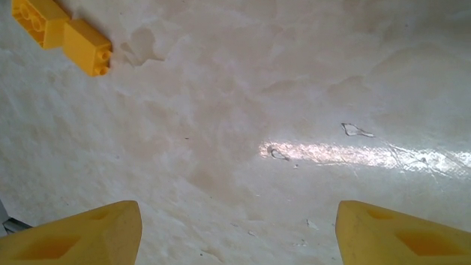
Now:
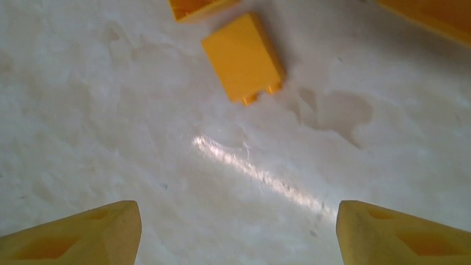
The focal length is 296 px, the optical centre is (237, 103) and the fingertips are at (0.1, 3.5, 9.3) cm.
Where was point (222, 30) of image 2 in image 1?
[64, 39]
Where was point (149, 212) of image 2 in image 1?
[123, 181]
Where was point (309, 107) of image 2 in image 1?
[130, 53]
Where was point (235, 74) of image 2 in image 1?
[82, 59]
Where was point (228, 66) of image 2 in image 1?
[77, 56]
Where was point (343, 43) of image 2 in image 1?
[116, 3]
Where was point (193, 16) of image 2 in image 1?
[45, 40]
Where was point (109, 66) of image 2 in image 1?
[60, 98]
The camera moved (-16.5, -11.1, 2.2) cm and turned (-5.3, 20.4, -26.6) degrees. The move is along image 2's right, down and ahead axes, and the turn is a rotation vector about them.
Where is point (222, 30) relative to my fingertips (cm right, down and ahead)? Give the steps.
Same point in image 1: (64, 39)
Lens distortion: small
Corrected for the turn = (64, 39) rotated by (5.3, -20.4, 26.6) degrees = (-51, -145)
Parallax in x = -51 - 222 = -273 px
Pixels from centre = -51 - 237 = -288 px
Depth = (focal length · move right - pixels from centre · move ahead) / parallax = (296 · (-16.5) - (-288) · 2.2) / (-273) = (-4884 - (-633.6)) / (-273) = -4250.4 / (-273) = 15.6 cm
Right of the camera = (x - centre x) · depth / focal length = (222 - 237) · 15.6 / 296 = -0.8 cm
Down from the camera = (y - centre y) · depth / focal length = (30 - 103) · 15.6 / 296 = -3.8 cm
Offset = (right, down, depth) - fingertips = (-0.8, -3.8, 15.6) - (0.1, 3.5, 9.3) = (-0.9, -7.3, 6.3) cm
Between the fingers? no
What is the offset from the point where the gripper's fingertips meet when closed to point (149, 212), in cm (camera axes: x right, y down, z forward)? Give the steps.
Same point in image 1: (123, 181)
Lens distortion: small
Corrected for the turn = (123, 181) rotated by (5.3, -20.4, 26.6) degrees = (-43, 68)
Parallax in x = -43 - 149 = -192 px
Pixels from centre = -43 - 237 = -280 px
Depth = (focal length · move right - pixels from centre · move ahead) / parallax = (296 · (-16.5) - (-280) · 2.2) / (-192) = (-4884 - (-616)) / (-192) = -4268 / (-192) = 22.2 cm
Right of the camera = (x - centre x) · depth / focal length = (149 - 237) · 22.2 / 296 = -6.6 cm
Down from the camera = (y - centre y) · depth / focal length = (212 - 103) · 22.2 / 296 = 8.2 cm
Offset = (right, down, depth) - fingertips = (-6.6, 8.2, 22.2) - (0.1, 3.5, 9.3) = (-6.7, 4.7, 12.9) cm
Between the fingers? no
